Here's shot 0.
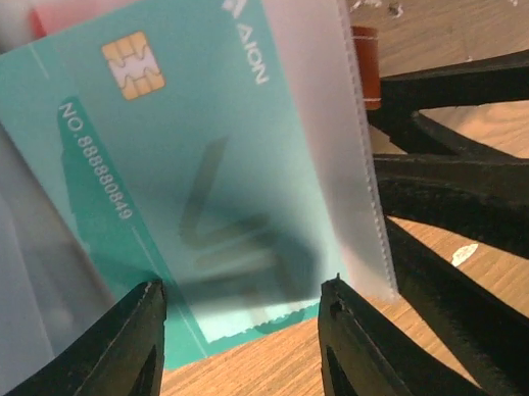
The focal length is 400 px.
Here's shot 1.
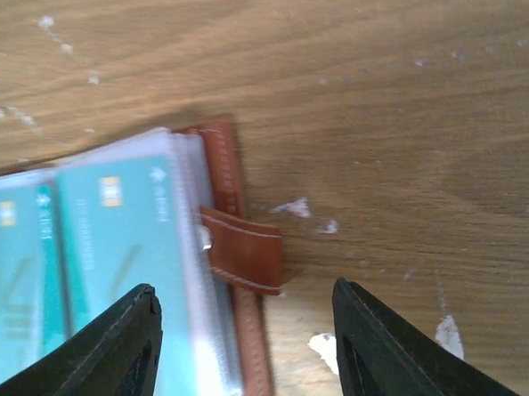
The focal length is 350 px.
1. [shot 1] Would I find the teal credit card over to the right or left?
left
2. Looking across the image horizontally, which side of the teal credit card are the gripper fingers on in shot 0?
right
